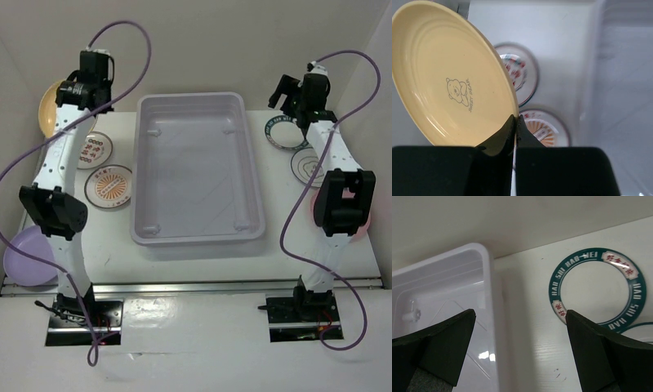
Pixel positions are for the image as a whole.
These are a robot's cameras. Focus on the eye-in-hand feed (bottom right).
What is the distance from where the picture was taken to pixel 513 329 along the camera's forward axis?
37.1 cm

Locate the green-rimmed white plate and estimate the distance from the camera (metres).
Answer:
(598, 288), 0.326 metres

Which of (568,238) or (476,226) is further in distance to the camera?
(568,238)

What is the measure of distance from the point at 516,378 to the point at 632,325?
25.3 centimetres

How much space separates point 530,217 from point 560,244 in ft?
0.362

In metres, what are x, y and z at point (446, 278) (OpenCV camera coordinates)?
(-0.214, -0.038, 0.426)

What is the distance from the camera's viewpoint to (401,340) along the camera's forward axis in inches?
2.98

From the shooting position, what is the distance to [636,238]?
12.87 inches

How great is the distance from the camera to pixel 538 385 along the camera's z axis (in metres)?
0.325

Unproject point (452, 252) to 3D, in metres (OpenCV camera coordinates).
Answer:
(-0.157, -0.087, 0.340)

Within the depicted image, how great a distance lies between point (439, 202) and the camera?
0.252 meters

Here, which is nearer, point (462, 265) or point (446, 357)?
point (446, 357)

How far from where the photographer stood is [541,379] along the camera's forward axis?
32.5 cm

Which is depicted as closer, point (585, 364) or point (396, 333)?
point (585, 364)

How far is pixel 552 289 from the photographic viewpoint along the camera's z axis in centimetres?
34.9

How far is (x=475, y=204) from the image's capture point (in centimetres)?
26.2

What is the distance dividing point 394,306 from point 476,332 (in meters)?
0.280

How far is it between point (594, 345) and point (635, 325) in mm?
249
